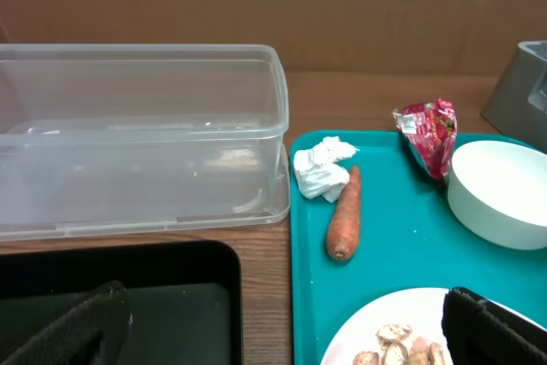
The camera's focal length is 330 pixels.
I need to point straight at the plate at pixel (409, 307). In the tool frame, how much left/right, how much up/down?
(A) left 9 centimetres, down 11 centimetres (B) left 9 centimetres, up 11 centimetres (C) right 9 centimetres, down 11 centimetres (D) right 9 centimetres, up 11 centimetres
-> C
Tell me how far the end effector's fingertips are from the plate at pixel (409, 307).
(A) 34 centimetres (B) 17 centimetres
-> B
